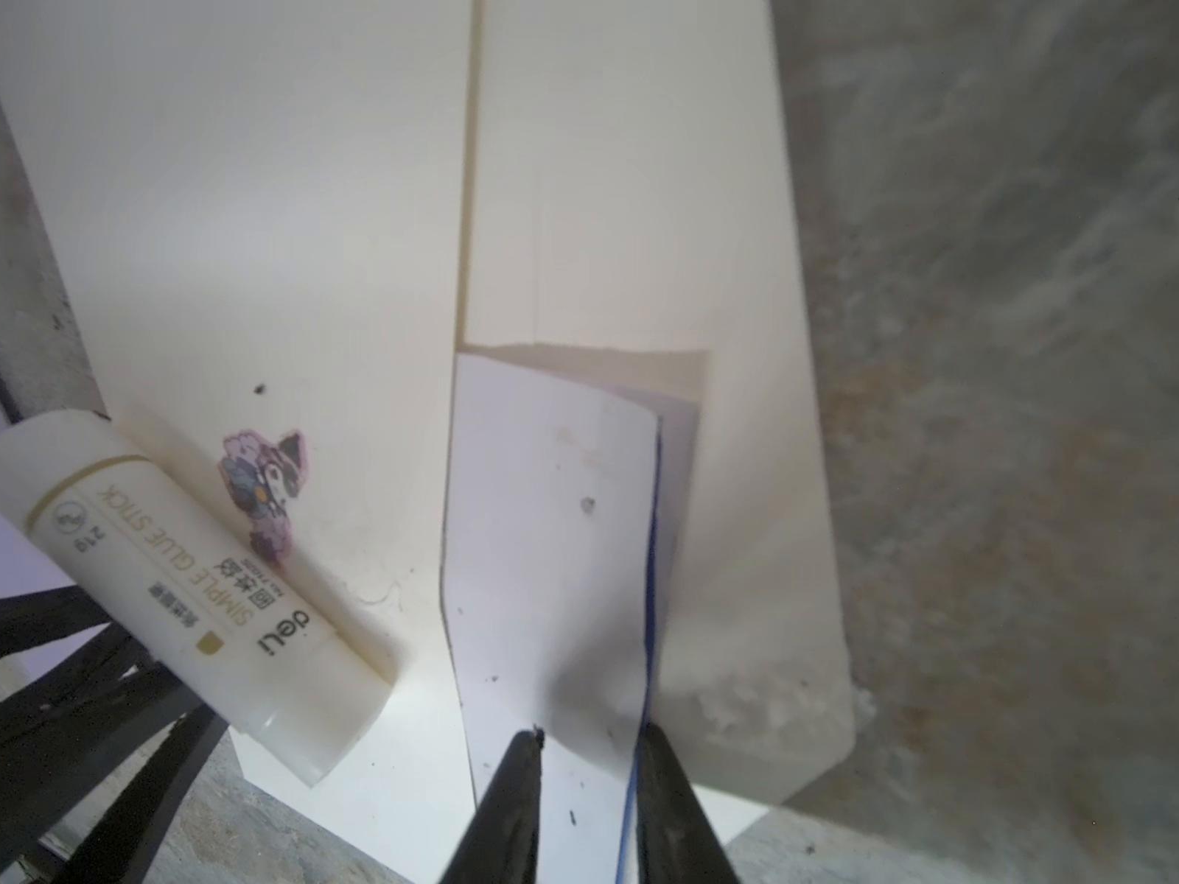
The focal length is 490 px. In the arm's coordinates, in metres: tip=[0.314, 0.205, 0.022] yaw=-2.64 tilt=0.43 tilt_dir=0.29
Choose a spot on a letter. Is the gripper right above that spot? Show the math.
Letter: at (553, 536)
Spot straight below the gripper: (586, 730)
Offset right in the image ≈ -0.005 m
Offset up in the image ≈ 0.040 m
Image right, in the arm's axes = (cos(yaw), sin(yaw)) = (cos(-2.64), sin(-2.64)) = (-0.877, -0.481)
Image up, in the arm's axes = (-sin(yaw), cos(yaw)) = (0.481, -0.877)
Move = offset right * image right + offset up * image up = -0.005 * (-0.877, -0.481) + 0.040 * (0.481, -0.877) = (0.024, -0.033) m
Goal = tip + move = (0.314, 0.205) + (0.024, -0.033) = (0.338, 0.172) m
Distance to move = sqrt(0.024^2 + (-0.033)^2) = 0.041 m
Lined up (within 0.02 m)? 0.041 >= 0.02, so no
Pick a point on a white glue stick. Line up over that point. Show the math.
White glue stick: at (187, 583)
Spot straight below the gripper: (586, 730)
Offset right in the image ≈ -0.078 m
Offset up in the image ≈ 0.026 m
Image right, in the arm's axes = (cos(yaw), sin(yaw)) = (cos(-2.64), sin(-2.64)) = (-0.877, -0.481)
Image up, in the arm's axes = (-sin(yaw), cos(yaw)) = (0.481, -0.877)
Move = offset right * image right + offset up * image up = -0.078 * (-0.877, -0.481) + 0.026 * (0.481, -0.877) = (0.081, 0.015) m
Goal = tip + move = (0.314, 0.205) + (0.081, 0.015) = (0.395, 0.220) m
Distance to move = sqrt(0.081^2 + 0.015^2) = 0.082 m
Lined up before the move (within 0.02 m)? 0.082 >= 0.02, so no
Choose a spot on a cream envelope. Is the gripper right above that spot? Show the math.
Cream envelope: at (240, 192)
Spot straight below the gripper: (586, 730)
Offset right in the image ≈ -0.062 m
Offset up in the image ≈ 0.092 m
Image right, in the arm's axes = (cos(yaw), sin(yaw)) = (cos(-2.64), sin(-2.64)) = (-0.877, -0.481)
Image up, in the arm's axes = (-sin(yaw), cos(yaw)) = (0.481, -0.877)
Move = offset right * image right + offset up * image up = -0.062 * (-0.877, -0.481) + 0.092 * (0.481, -0.877) = (0.099, -0.051) m
Goal = tip + move = (0.314, 0.205) + (0.099, -0.051) = (0.413, 0.154) m
Distance to move = sqrt(0.099^2 + (-0.051)^2) = 0.111 m
Lined up (within 0.02 m)? 0.111 >= 0.02, so no
